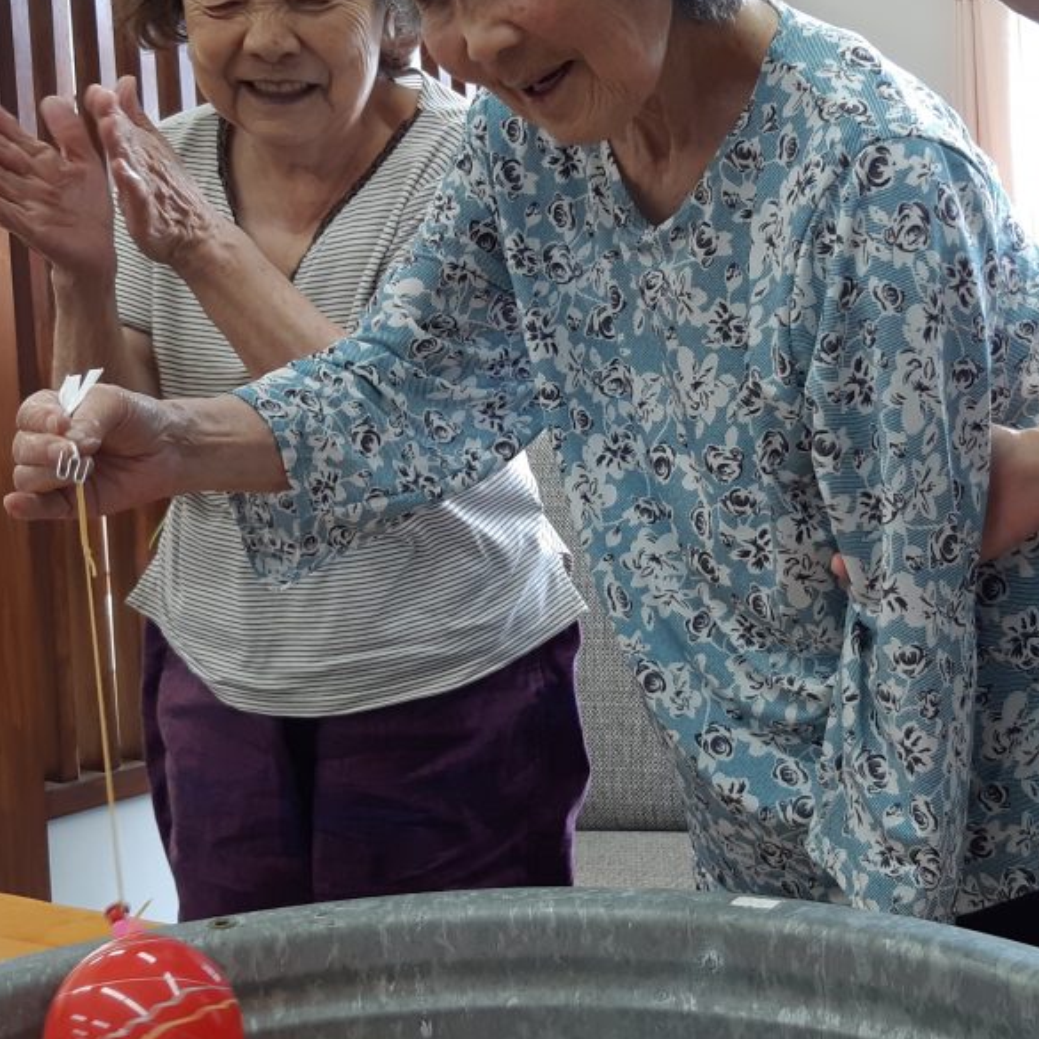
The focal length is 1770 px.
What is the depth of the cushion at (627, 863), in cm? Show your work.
Endpoints: (574, 860), (692, 862)
Actual size ≈ 15.7 cm
Apparent size = √((692 − 574)² + (862 − 860)²) = 118 px
Distance = focal length × actual size / apparent size = 1770 × 15.7 / 118 = 235.5 cm
